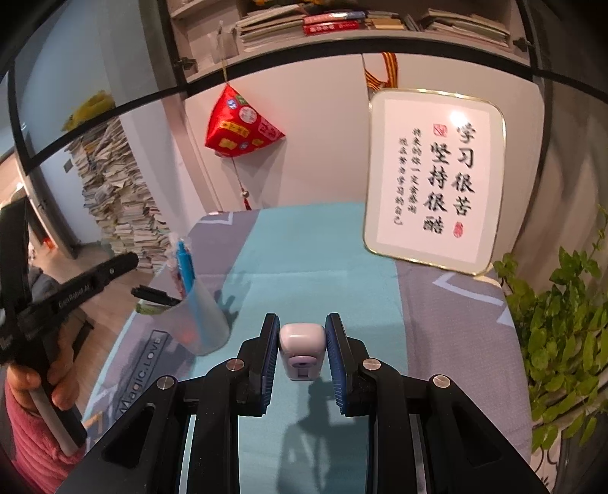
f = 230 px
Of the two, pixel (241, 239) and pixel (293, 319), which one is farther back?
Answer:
pixel (241, 239)
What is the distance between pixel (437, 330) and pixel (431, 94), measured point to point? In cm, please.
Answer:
about 30 cm
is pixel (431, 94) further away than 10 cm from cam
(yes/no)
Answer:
yes
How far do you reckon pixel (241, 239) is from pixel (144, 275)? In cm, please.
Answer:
about 128 cm
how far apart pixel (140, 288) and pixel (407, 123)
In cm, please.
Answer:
about 37 cm
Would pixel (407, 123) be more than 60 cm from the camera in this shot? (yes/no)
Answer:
no
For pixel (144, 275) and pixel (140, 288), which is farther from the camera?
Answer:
pixel (144, 275)
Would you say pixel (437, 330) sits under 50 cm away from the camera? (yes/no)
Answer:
yes
